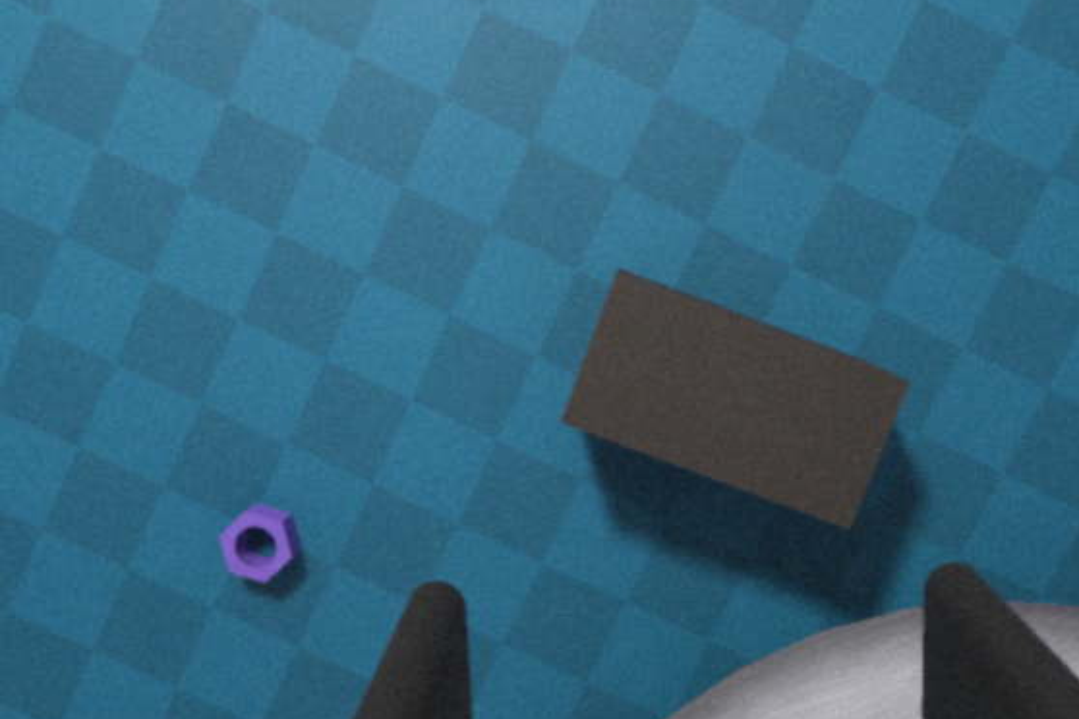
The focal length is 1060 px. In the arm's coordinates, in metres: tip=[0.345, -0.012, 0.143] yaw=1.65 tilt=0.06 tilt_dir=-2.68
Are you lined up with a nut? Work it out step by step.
Nut: pixel (242, 551)
Where the gripper would land: (670, 504)
Gap right in the picture ≈ -0.086 m
Gap up in the picture ≈ -0.005 m
Picture right, in the arm's axes = (cos(yaw), sin(yaw)) = (cos(1.65), sin(1.65)) = (-0.079, 0.997)
Picture up, in the arm's axes = (-sin(yaw), cos(yaw)) = (-0.997, -0.079)
Move = gap right × picture right + gap up × picture up = -0.086 × (-0.079, 0.997) + (-0.005) × (-0.997, -0.079) = (0.012, -0.085) m
Target = tip + move = (0.345, -0.012) + (0.012, -0.085) = (0.357, -0.097) m
Distance to move = √(0.012² + (-0.085)²) = 0.086 m
Lined up (within 0.02 m)? 0.086 ≥ 0.02, so no
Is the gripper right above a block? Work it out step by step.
Block: pixel (733, 399)
Where the gripper would land: (670, 504)
Gap right in the picture ≈ 0.010 m
Gap up in the picture ≈ 0.026 m
Picture right, in the arm's axes = (cos(yaw), sin(yaw)) = (cos(1.65), sin(1.65)) = (-0.079, 0.997)
Picture up, in the arm's axes = (-sin(yaw), cos(yaw)) = (-0.997, -0.079)
Move = gap right × picture right + gap up × picture up = 0.010 × (-0.079, 0.997) + 0.026 × (-0.997, -0.079) = (-0.027, 0.008) m
Target = tip + move = (0.345, -0.012) + (-0.027, 0.008) = (0.318, -0.004) m
Distance to move = √((-0.027)² + 0.008²) = 0.028 m
Lined up (within 0.02 m)? 0.028 ≥ 0.02, so no
